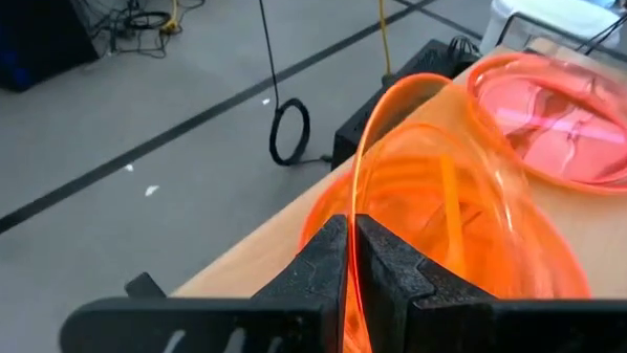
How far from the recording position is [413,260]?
73 millimetres

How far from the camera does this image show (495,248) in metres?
0.199

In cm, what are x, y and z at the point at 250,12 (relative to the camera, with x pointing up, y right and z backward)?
(112.5, -43.3, -231.7)

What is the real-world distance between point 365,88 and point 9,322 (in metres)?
1.763

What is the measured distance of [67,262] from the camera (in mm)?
1226

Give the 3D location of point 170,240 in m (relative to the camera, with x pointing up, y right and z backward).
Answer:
(-0.241, -0.538, -1.285)

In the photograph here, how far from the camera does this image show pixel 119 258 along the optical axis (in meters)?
1.239

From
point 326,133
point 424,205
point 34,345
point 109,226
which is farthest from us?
point 326,133

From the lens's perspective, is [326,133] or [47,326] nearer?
[47,326]

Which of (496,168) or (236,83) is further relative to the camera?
(236,83)

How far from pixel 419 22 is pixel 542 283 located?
2.512 metres

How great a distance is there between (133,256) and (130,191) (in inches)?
11.99

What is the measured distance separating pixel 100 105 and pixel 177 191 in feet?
2.381

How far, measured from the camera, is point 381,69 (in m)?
1.994

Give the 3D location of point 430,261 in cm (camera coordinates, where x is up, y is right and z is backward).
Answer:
(-1.8, 2.5, -7.2)

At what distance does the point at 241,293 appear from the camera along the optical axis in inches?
7.19

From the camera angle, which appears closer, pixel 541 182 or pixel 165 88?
pixel 541 182

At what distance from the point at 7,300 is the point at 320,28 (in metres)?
2.064

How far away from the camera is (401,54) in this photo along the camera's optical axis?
2.101m

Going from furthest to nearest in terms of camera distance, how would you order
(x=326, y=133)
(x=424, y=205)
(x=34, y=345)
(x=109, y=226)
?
(x=326, y=133)
(x=109, y=226)
(x=34, y=345)
(x=424, y=205)

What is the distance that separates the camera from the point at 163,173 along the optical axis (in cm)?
147.8

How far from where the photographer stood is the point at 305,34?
218.9 centimetres

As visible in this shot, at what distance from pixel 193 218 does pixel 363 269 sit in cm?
134.9
